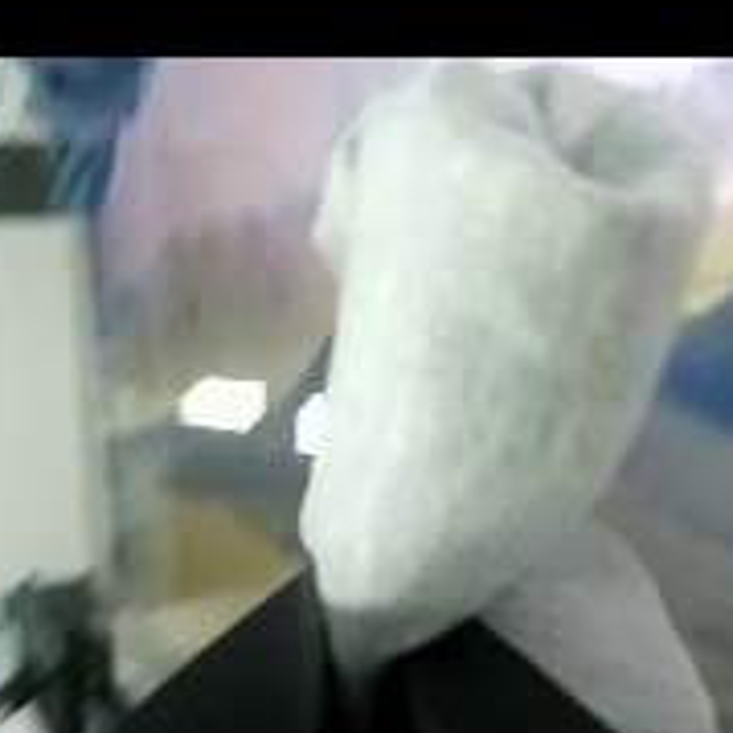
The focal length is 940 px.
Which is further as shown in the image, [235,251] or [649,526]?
[235,251]

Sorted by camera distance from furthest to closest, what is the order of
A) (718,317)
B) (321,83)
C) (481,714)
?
1. (321,83)
2. (718,317)
3. (481,714)

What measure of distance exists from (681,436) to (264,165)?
35.6cm

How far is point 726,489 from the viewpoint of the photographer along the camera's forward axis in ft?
1.04

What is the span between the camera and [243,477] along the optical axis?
26.82 inches

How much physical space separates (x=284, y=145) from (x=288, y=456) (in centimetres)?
19.4

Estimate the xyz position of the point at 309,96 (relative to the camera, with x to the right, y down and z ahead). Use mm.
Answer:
(-32, -151, 543)

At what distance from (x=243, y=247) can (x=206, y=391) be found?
5.46 inches

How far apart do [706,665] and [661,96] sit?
0.20 m

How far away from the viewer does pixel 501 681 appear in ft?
0.36

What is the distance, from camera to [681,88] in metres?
0.32

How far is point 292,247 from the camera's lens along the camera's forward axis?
57.8cm

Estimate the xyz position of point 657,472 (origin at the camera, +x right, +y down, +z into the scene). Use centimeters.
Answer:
(10.5, 3.9, 34.2)

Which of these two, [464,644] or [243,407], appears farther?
[243,407]

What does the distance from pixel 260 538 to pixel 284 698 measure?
57.0 cm

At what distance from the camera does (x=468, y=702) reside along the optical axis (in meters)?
0.10

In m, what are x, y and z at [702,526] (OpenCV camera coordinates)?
(0.117, 0.056, 0.327)

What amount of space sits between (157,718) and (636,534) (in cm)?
28.5

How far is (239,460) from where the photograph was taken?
2.245 feet

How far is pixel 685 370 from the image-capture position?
0.33 metres

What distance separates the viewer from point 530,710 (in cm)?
10.3

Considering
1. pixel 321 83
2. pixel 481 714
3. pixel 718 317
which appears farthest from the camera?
pixel 321 83

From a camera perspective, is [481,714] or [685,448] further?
[685,448]
